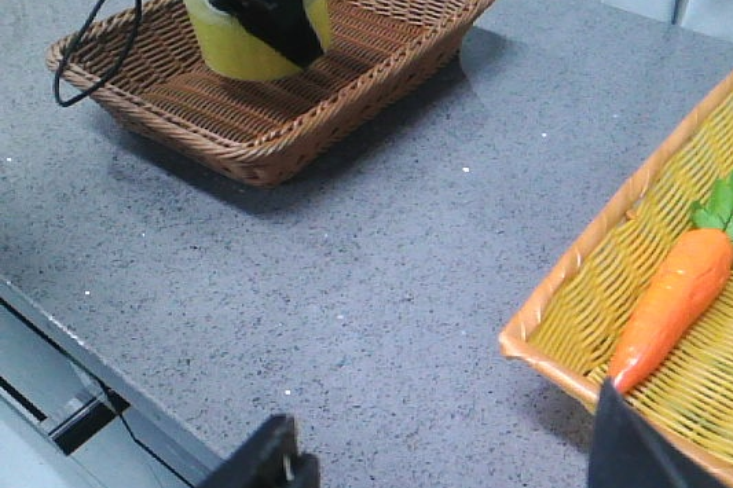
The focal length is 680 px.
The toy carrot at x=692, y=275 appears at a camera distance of 408 millimeters.
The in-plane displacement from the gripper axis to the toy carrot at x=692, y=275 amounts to 149 millimeters right and 74 millimeters down.
